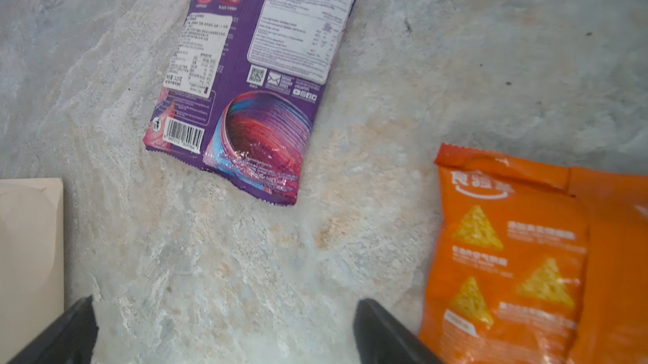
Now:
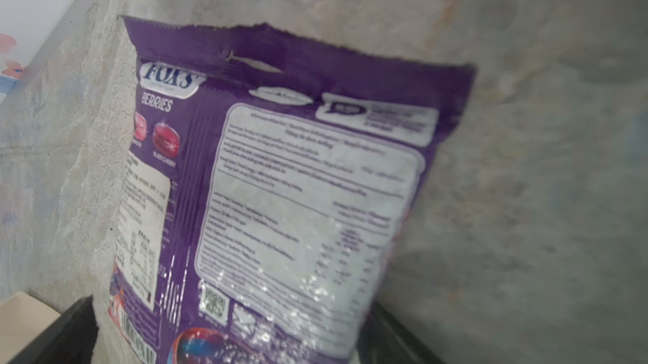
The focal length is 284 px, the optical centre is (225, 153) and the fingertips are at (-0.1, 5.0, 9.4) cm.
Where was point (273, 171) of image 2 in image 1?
[295, 3]
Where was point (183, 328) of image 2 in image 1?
[233, 97]
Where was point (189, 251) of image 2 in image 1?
[244, 50]
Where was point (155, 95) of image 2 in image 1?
out of view
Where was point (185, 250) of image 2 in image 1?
[241, 50]
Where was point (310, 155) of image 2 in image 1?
out of view
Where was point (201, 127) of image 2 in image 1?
out of view
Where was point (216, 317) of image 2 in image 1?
[257, 82]
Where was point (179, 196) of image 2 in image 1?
[238, 24]
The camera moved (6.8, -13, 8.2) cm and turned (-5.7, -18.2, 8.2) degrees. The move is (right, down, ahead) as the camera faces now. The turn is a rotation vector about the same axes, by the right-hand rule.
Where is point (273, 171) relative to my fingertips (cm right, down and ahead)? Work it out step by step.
Match in image 1: (295, 3)
Lens distortion: small, but non-square pixels can throw off triangulation
Depth by eye ≈ 8.3 cm
Right of the camera = (x - centre x) * depth / focal length = (273 - 225) * 8.3 / 284 = 1.4 cm
Down from the camera = (y - centre y) * depth / focal length = (171 - 153) * 8.3 / 284 = 0.5 cm
From the fingertips = (right, down, depth) - fingertips = (1.4, 0.5, 8.3) - (-0.1, 5.0, 9.4) = (1.5, -4.5, -1.1) cm
Would the fingertips close on that exact spot? no
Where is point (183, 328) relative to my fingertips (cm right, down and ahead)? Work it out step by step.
Match in image 1: (233, 97)
Lens distortion: small
Corrected for the turn = (233, 97) rotated by (5.7, 18.2, -8.2) degrees = (317, 55)
Parallax in y = 55 - 328 = -273 px
Pixels from centre = 55 - 153 = -98 px
Depth = (focal length * move down - pixels from centre * move ahead) / parallax = (284 * (-13) - (-98) * 8.2) / (-273) = (-3692 - (-803.6)) / (-273) = -2888.4 / (-273) = 10.6 cm
Right of the camera ≈ -1.5 cm
Down from the camera ≈ 6.1 cm
From the fingertips = (right, down, depth) - fingertips = (-1.5, 6.1, 10.6) - (-0.1, 5.0, 9.4) = (-1.4, 1.1, 1.2) cm
Would the fingertips close on that exact spot? maybe
